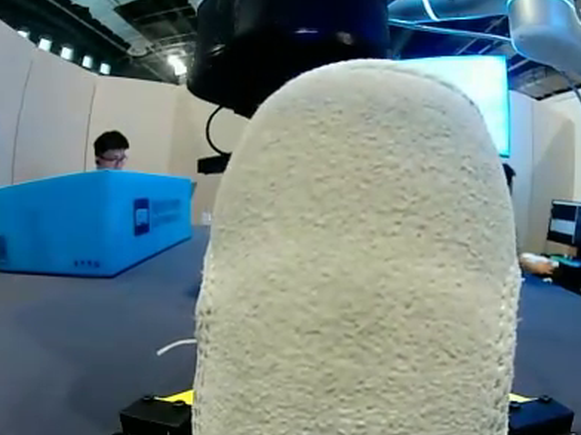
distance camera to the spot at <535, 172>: 2.0 meters
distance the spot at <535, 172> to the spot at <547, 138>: 0.4 meters
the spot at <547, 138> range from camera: 2.0 meters
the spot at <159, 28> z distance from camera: 4.4 meters
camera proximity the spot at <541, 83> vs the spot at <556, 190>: The spot at <556, 190>
